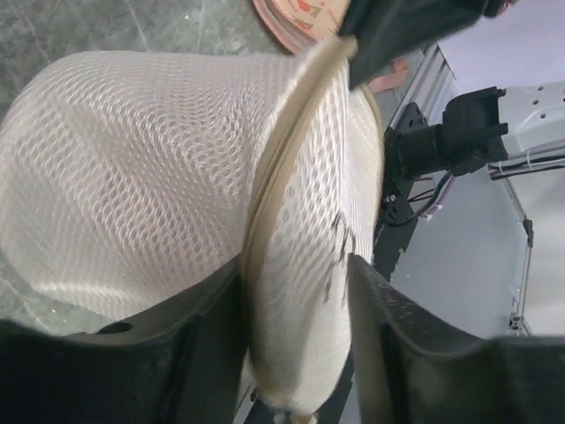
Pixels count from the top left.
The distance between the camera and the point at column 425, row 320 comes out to 8cm.
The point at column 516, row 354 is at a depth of 3cm.
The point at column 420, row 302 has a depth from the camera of 51cm.
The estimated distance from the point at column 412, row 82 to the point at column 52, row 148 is 56cm.
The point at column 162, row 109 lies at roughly 16cm from the camera.
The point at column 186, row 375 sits 7cm from the camera.
